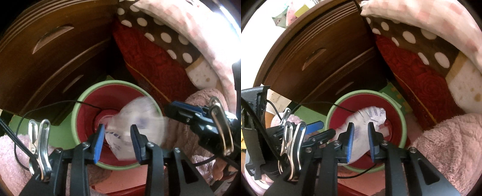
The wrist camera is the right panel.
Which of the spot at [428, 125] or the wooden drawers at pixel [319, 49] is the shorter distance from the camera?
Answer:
The wooden drawers at pixel [319, 49]
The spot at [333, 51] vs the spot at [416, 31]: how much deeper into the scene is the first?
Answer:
144 mm
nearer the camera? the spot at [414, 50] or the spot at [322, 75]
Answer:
The spot at [414, 50]
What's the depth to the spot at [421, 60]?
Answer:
151 mm
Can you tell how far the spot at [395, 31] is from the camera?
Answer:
152 mm
